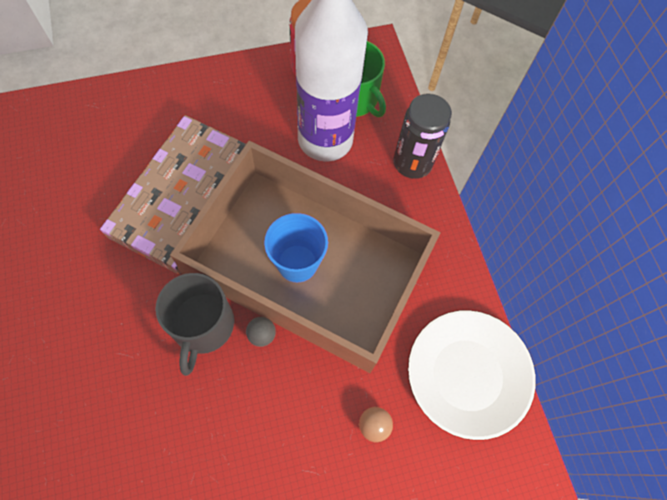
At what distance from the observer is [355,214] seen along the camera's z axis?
0.807 meters

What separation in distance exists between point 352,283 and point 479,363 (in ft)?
0.679

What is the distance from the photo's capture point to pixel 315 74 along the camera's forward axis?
685 millimetres

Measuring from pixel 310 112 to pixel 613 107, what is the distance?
59.4 centimetres

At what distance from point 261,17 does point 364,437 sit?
188.8 centimetres

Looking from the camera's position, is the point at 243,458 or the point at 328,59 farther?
the point at 243,458

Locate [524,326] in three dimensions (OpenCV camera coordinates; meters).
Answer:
(0.540, 0.215, 1.557)

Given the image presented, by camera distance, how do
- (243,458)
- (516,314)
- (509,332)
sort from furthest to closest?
(516,314), (509,332), (243,458)

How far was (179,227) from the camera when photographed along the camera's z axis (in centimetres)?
78.1

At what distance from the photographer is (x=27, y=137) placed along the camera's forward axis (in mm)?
861

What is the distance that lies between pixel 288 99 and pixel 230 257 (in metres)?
0.291

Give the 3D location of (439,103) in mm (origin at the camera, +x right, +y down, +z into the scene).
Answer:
(145, -199, 751)

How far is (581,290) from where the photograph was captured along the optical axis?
4.056 ft

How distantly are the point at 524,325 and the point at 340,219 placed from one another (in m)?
0.939

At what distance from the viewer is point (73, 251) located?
0.795 metres

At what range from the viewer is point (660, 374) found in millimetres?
1040

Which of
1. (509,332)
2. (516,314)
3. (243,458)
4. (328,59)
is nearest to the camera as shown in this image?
(328,59)

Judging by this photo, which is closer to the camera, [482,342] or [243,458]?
[243,458]

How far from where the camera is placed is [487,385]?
2.444 ft

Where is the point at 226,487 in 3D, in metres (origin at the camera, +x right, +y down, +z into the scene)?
(-0.133, 0.297, 0.688)

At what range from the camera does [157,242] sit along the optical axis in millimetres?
771

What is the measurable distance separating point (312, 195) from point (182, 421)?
14.23 inches
